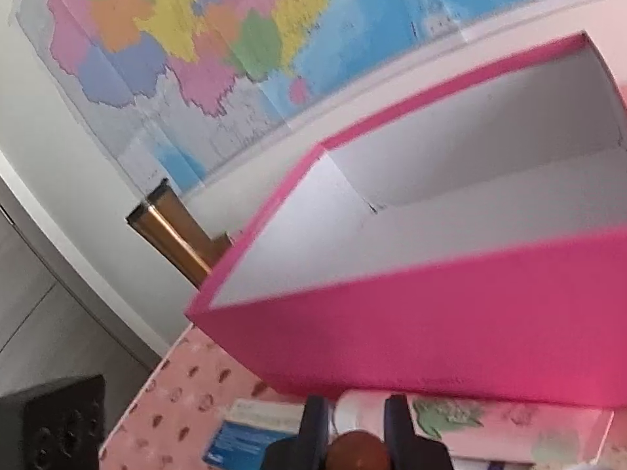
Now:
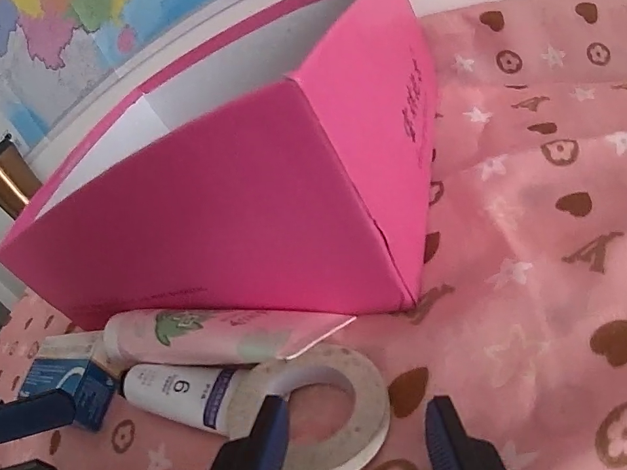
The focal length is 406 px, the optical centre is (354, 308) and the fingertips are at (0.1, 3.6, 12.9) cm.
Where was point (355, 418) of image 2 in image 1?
out of view
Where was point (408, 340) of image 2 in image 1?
out of view
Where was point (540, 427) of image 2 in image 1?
out of view
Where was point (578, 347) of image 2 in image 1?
out of view
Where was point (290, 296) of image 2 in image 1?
[551, 390]
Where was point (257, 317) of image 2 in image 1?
[535, 416]
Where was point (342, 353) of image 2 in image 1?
[613, 452]
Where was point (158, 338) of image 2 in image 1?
[422, 428]
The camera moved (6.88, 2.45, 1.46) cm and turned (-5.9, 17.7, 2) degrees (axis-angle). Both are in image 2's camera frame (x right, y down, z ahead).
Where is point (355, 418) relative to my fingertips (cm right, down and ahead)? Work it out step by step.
Match in image 1: out of view, so can't triangulate
Depth by eye ≈ 13.5 cm
Right of the camera = (x - centre x) × depth / focal length = (355 - 354) × 13.5 / 406 = 0.0 cm
Down from the camera = (y - centre y) × depth / focal length = (418 - 308) × 13.5 / 406 = 3.7 cm
From the fingertips = (right, down, depth) - fingertips = (0.0, 3.7, 13.5) - (0.1, 3.6, 12.9) = (-0.1, 0.1, 0.6) cm
Between the fingers? maybe
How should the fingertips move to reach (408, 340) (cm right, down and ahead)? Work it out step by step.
Match in image 1: out of view, so can't triangulate
Depth by eye ≈ 15.8 cm
Right of the camera = (x - centre x) × depth / focal length = (408 - 354) × 15.8 / 406 = 2.1 cm
Down from the camera = (y - centre y) × depth / focal length = (340 - 308) × 15.8 / 406 = 1.2 cm
From the fingertips = (right, down, depth) - fingertips = (2.1, 1.2, 15.8) - (0.1, 3.6, 12.9) = (2.0, -2.4, 2.9) cm
Between the fingers? no
